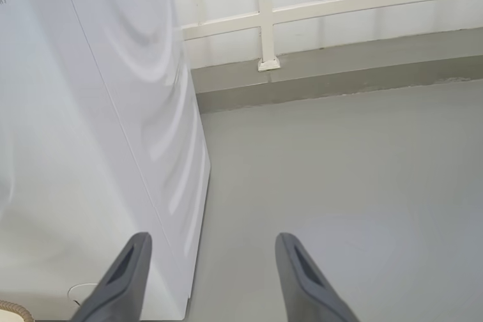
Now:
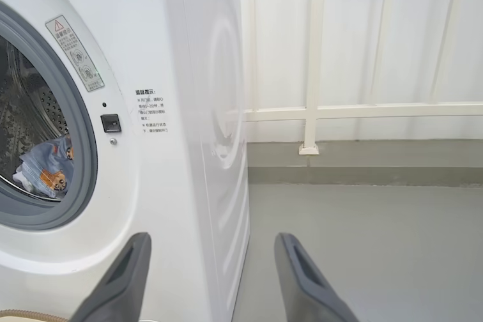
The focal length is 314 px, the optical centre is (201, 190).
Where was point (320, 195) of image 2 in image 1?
[286, 113]
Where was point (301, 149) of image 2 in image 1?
[260, 65]
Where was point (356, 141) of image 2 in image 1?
[321, 49]
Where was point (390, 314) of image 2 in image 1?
[372, 228]
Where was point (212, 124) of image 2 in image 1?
[105, 4]
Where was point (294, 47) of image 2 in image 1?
out of view
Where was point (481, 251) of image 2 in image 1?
[465, 146]
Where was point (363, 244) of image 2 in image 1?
[336, 158]
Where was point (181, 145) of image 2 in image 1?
[35, 23]
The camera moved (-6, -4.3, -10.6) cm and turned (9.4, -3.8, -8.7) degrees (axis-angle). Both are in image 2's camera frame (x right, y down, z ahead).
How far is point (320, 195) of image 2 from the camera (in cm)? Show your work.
Same point in image 1: (286, 113)
Lens distortion: small
With the camera's turn undone = (286, 113) rotated by (-9.4, 3.8, 8.7) degrees = (313, 180)
Disparity in y = 180 - 195 = -15 px
Pixels from centre = 180 - 190 = -10 px
Depth = (focal length * move down - pixels from centre * move ahead) / disparity = (314 * (-4.3) - (-10) * (-10.6)) / (-15) = (-1350.2 - 106) / (-15) = -1456.2 / (-15) = 97.1 cm
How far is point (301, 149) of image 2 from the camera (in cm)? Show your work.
Same point in image 1: (260, 65)
Lens distortion: small
With the camera's turn undone = (260, 65) rotated by (-9.4, 3.8, 8.7) degrees = (292, 131)
Disparity in y = 131 - 149 = -18 px
Pixels from centre = 131 - 190 = -59 px
Depth = (focal length * move down - pixels from centre * move ahead) / disparity = (314 * (-4.3) - (-59) * (-10.6)) / (-18) = (-1350.2 - 625.4) / (-18) = -1975.6 / (-18) = 109.8 cm
